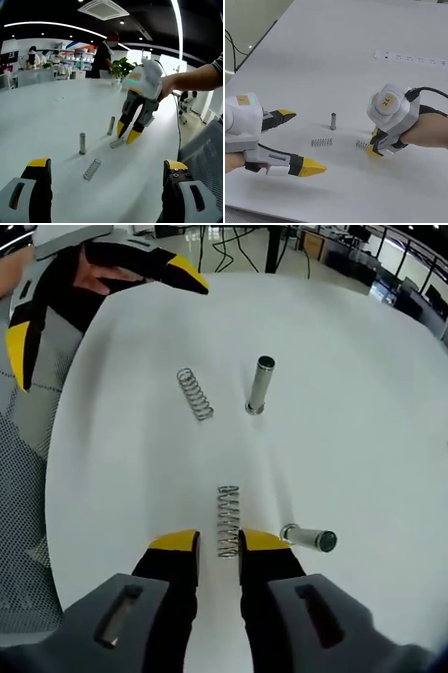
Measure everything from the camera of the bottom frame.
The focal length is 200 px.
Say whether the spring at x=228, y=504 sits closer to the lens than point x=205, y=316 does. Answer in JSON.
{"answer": true}
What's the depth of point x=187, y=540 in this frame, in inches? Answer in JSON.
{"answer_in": 3.7}
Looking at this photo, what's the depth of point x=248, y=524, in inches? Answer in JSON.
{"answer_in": 5.3}
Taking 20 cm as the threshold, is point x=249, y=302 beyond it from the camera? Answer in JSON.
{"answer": true}
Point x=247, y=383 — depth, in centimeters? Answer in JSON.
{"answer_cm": 17.8}
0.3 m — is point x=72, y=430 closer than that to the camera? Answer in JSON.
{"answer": true}
